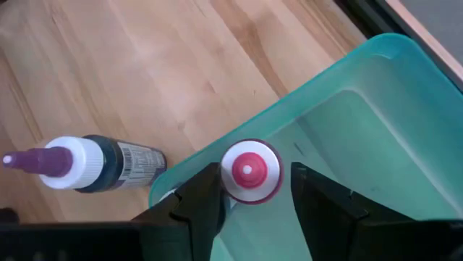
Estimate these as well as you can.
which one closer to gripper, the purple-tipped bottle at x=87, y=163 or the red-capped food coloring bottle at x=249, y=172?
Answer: red-capped food coloring bottle
